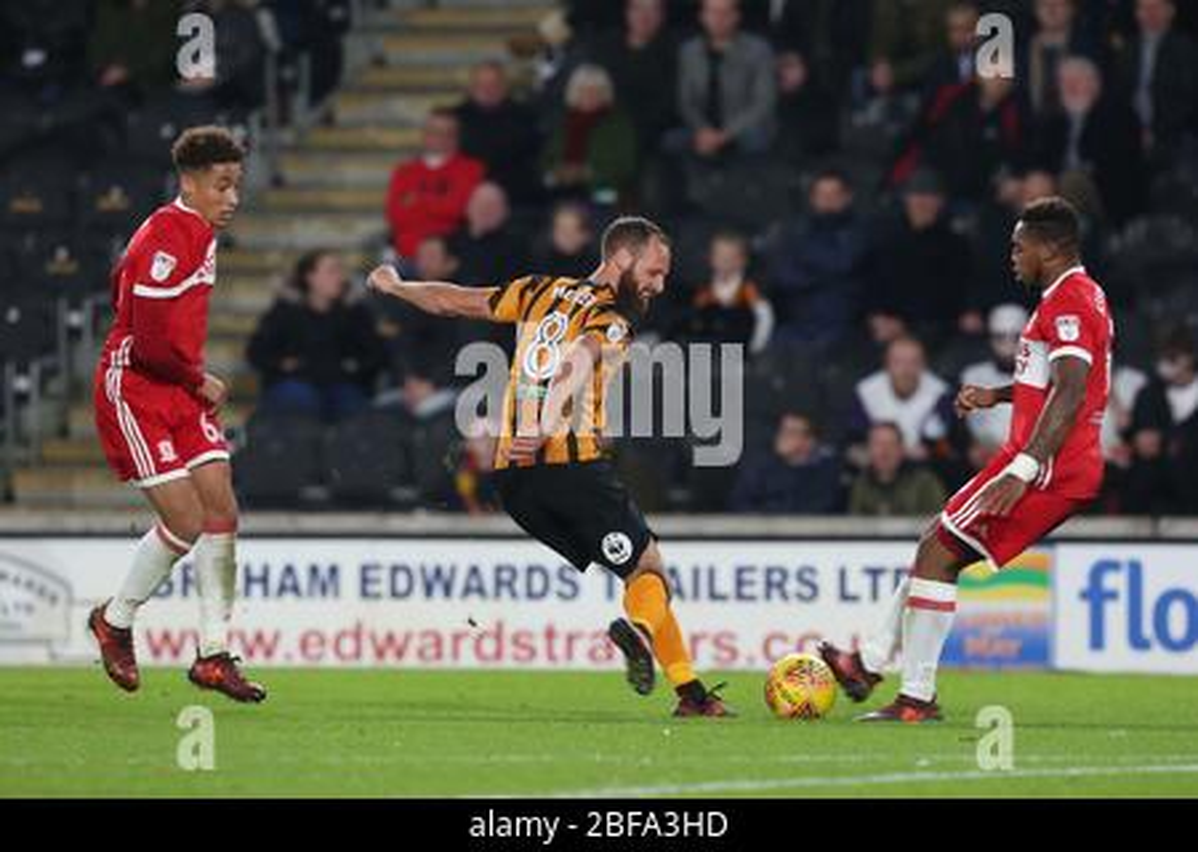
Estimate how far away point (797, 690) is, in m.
13.477
